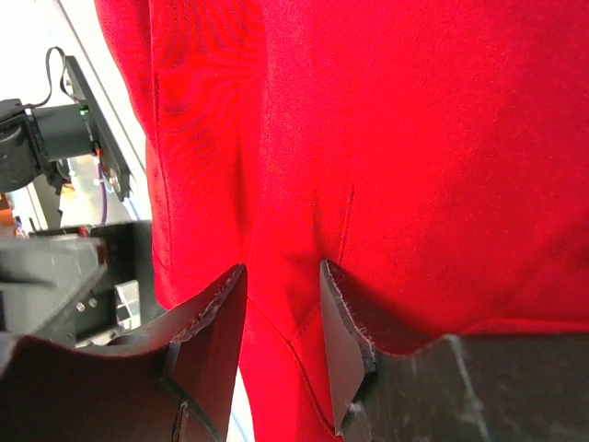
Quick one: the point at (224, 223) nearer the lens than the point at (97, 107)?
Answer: Yes
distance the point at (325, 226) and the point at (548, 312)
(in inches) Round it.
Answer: The point at (548, 312) lies at a distance from the point at (325, 226) of about 3 inches.
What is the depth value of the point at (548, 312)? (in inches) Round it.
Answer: The camera sees the point at (548, 312) at a depth of 3 inches.
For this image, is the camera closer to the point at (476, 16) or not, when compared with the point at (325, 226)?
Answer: Yes
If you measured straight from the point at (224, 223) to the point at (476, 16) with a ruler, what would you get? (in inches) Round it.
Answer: As the crow flies, the point at (224, 223) to the point at (476, 16) is 5 inches.
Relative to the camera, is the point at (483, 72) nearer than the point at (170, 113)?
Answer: Yes
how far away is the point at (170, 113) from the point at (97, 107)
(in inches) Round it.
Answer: The distance separating the point at (97, 107) and the point at (170, 113) is roughly 10 inches.
